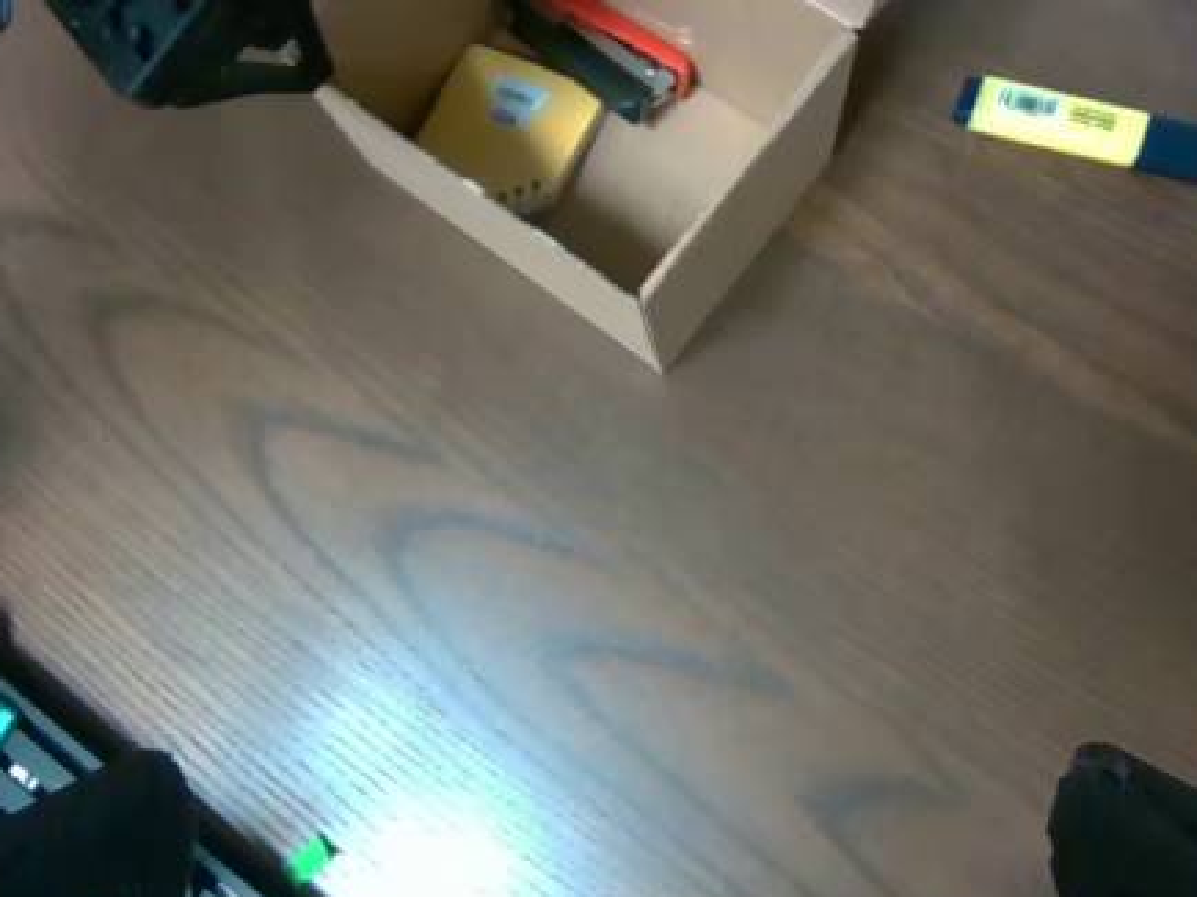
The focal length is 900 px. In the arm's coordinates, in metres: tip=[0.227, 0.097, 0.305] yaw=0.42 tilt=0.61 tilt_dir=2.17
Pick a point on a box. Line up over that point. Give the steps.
Box: at (638, 235)
Spot straight below the gripper: (701, 691)
Gap right in the image ≈ -0.027 m
Gap up in the image ≈ 0.217 m
Image right, in the arm's axes = (cos(yaw), sin(yaw)) = (cos(0.42), sin(0.42)) = (0.913, 0.408)
Image up, in the arm's axes = (-sin(yaw), cos(yaw)) = (-0.408, 0.913)
Move = gap right * image right + gap up * image up = -0.027 * (0.913, 0.408) + 0.217 * (-0.408, 0.913) = (-0.113, 0.187) m
New position = tip + move = (0.227, 0.097) + (-0.113, 0.187) = (0.114, 0.284) m
Length of the move = sqrt((-0.113)^2 + 0.187^2) = 0.218 m
Lined up before the move (within 0.02 m)? 0.218 >= 0.02, so no
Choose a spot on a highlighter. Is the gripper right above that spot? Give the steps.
Highlighter: at (1148, 142)
Spot straight below the gripper: (701, 691)
Gap right in the image ≈ 0.205 m
Gap up in the image ≈ 0.243 m
Image right, in the arm's axes = (cos(yaw), sin(yaw)) = (cos(0.42), sin(0.42)) = (0.913, 0.408)
Image up, in the arm's axes = (-sin(yaw), cos(yaw)) = (-0.408, 0.913)
Move = gap right * image right + gap up * image up = 0.205 * (0.913, 0.408) + 0.243 * (-0.408, 0.913) = (0.088, 0.305) m
New position = tip + move = (0.227, 0.097) + (0.088, 0.305) = (0.315, 0.402) m
Length of the move = sqrt(0.088^2 + 0.305^2) = 0.317 m
Lined up (within 0.02 m)? 0.317 >= 0.02, so no
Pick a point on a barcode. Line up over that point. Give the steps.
Barcode: at (1024, 100)
Spot straight below the gripper: (701, 691)
Gap right in the image ≈ 0.153 m
Gap up in the image ≈ 0.267 m
Image right, in the arm's axes = (cos(yaw), sin(yaw)) = (cos(0.42), sin(0.42)) = (0.913, 0.408)
Image up, in the arm's axes = (-sin(yaw), cos(yaw)) = (-0.408, 0.913)
Move = gap right * image right + gap up * image up = 0.153 * (0.913, 0.408) + 0.267 * (-0.408, 0.913) = (0.031, 0.306) m
New position = tip + move = (0.227, 0.097) + (0.031, 0.306) = (0.258, 0.403) m
Length of the move = sqrt(0.031^2 + 0.306^2) = 0.308 m
Lined up before the move (within 0.02 m)? 0.308 >= 0.02, so no
